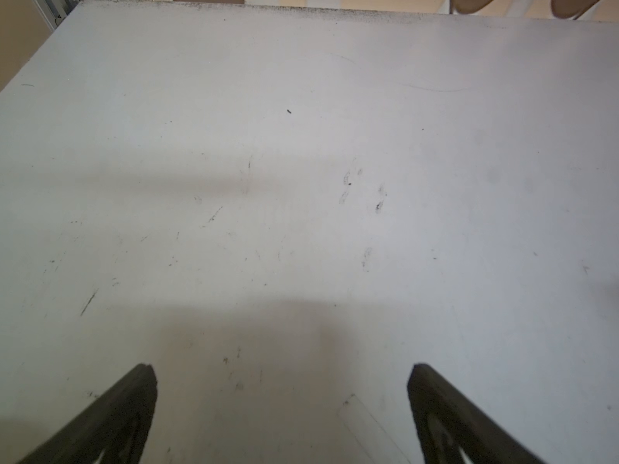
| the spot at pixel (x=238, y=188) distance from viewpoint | 0.18 meters |
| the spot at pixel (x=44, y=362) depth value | 0.12 meters |
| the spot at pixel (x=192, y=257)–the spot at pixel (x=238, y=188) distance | 0.06 meters |
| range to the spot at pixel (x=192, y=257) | 0.15 meters |
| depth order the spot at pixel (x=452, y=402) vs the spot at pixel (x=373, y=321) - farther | The spot at pixel (x=373, y=321) |
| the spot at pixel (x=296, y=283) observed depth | 0.15 meters |
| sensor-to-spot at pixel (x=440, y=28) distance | 0.32 meters |
